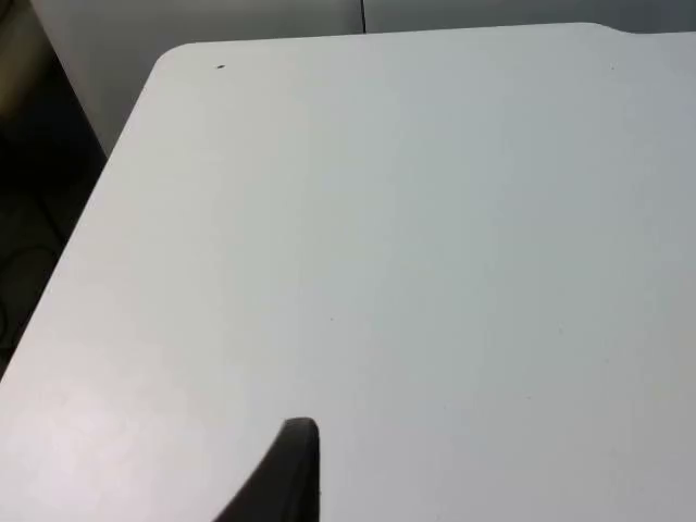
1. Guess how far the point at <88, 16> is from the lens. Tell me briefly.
Approximately 882mm.
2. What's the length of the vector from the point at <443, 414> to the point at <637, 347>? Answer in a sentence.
I get 143mm.
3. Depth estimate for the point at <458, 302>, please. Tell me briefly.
Looks like 505mm.
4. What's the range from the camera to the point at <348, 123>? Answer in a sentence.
The depth is 671mm.
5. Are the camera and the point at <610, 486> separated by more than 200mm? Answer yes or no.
yes
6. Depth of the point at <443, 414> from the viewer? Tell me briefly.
About 444mm.
